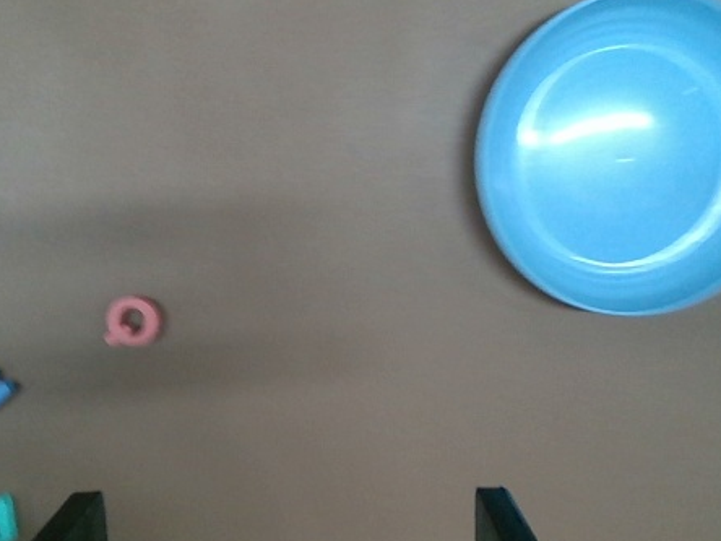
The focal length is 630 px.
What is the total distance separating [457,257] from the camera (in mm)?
414

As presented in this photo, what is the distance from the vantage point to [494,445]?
435mm

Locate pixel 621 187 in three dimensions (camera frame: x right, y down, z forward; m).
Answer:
(0.166, -0.053, 0.408)

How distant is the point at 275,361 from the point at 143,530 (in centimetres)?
15.5

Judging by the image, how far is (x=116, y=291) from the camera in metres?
0.408

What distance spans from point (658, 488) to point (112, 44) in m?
0.470

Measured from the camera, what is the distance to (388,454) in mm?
432

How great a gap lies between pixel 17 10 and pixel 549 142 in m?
0.343

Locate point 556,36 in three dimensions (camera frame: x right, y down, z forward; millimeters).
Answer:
(118, -141, 383)

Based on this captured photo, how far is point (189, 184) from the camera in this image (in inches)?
15.73

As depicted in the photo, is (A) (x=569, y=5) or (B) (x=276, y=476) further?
(B) (x=276, y=476)

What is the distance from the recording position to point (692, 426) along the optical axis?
0.439 meters

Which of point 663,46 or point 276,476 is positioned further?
point 276,476

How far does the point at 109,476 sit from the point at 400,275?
24.4 cm

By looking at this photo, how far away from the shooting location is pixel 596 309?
40.1 cm

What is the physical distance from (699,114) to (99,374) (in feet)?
1.391

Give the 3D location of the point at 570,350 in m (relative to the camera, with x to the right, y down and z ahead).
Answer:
(0.141, 0.053, 0.427)

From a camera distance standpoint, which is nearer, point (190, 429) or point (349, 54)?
point (349, 54)

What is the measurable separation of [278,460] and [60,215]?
0.218m

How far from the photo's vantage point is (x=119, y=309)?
1.331 feet

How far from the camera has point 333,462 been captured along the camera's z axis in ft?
1.415
